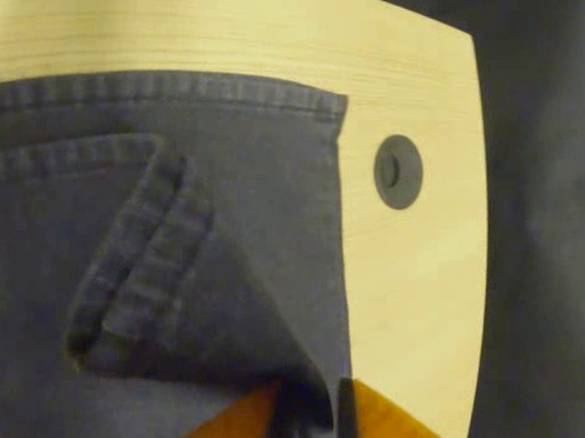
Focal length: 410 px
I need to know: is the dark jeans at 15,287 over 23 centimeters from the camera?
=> No
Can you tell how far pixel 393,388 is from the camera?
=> 34.4 centimeters
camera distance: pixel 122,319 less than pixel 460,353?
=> Yes
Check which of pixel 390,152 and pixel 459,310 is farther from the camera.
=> Pixel 459,310
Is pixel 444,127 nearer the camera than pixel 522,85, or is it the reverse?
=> Pixel 444,127
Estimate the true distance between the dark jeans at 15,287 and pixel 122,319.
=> 5.9 centimeters
